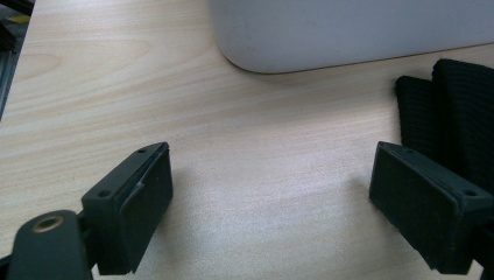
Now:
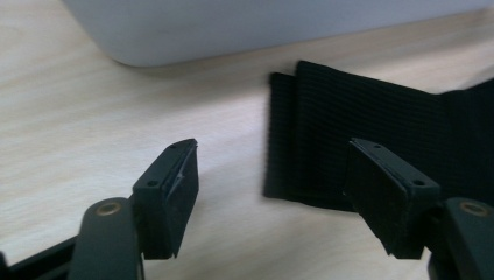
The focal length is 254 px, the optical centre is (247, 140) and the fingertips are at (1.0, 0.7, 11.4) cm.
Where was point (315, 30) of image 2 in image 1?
[455, 38]
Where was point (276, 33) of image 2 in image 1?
[415, 35]
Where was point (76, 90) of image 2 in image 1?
[196, 95]
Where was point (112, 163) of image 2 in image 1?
[233, 173]
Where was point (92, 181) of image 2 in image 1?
[211, 191]
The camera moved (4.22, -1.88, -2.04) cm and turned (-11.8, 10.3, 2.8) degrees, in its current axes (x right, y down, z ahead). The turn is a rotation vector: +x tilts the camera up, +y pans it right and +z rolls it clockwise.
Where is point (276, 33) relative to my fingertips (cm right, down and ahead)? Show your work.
In image 1: (415, 35)
Lens distortion: small
Corrected for the turn = (415, 35) rotated by (11.8, -10.3, -2.8) degrees = (364, -26)
Shift in x = 364 - 276 = 88 px
Pixels from centre = 364 - 247 = 117 px
Depth = (focal length * move right - pixels from centre * move ahead) / shift = (254 * 4.22 - 117 * (-2.04)) / 88 = (1071.88 - (-238.68)) / 88 = 1310.56 / 88 = 14.9 cm
Right of the camera = (x - centre x) * depth / focal length = (276 - 247) * 14.9 / 254 = 1.7 cm
Down from the camera = (y - centre y) * depth / focal length = (33 - 140) * 14.9 / 254 = -6.3 cm
Offset = (right, down, depth) - fingertips = (1.7, -6.3, 14.9) - (1.0, 0.7, 11.4) = (0.7, -7.0, 3.5) cm
Would closing now pinch that exact spot? no
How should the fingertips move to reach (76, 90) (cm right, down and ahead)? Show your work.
In image 1: (196, 95)
Lens distortion: small
Corrected for the turn = (196, 95) rotated by (11.8, -10.3, -2.8) degrees = (137, 38)
Shift in x = 137 - 76 = 61 px
Pixels from centre = 137 - 247 = -110 px
Depth = (focal length * move right - pixels from centre * move ahead) / shift = (254 * 4.22 - (-110) * (-2.04)) / 61 = (1071.88 - 224.4) / 61 = 847.48 / 61 = 13.9 cm
Right of the camera: about -9.5 cm
Down from the camera: about -2.8 cm
Offset = (right, down, depth) - fingertips = (-9.5, -2.8, 13.9) - (1.0, 0.7, 11.4) = (-10.5, -3.5, 2.5) cm
Would closing now pinch that exact spot? no
